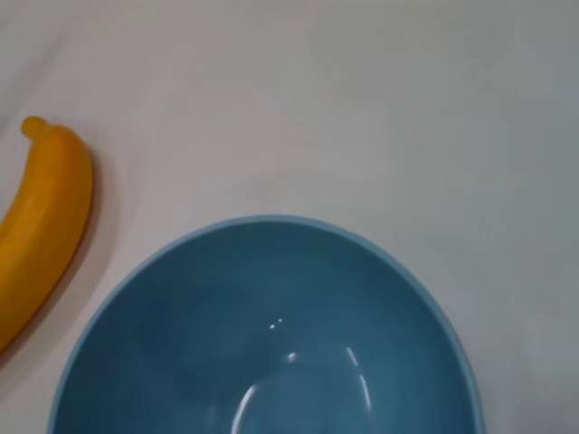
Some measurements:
Would you say the bowl at column 271, row 334 or the banana at column 40, row 226 is farther from the camera? the banana
How far are point column 487, row 114 and the bowl at column 271, row 334 from each other? (in cm) No need to be exact. Say it as you would aloud. fifteen centimetres
Roughly how far is point column 519, row 365 from point column 107, row 193 in the actual scene? (in cm) No need to be exact. Say it as you would aloud. twenty-four centimetres
Range to point column 15, row 268? (in cm) No need to be exact. Say it as you would aloud. twenty-eight centimetres
What's the range from the camera to point column 111, row 52? (in cm) No need to be exact. Say it as you would aloud. thirty-eight centimetres
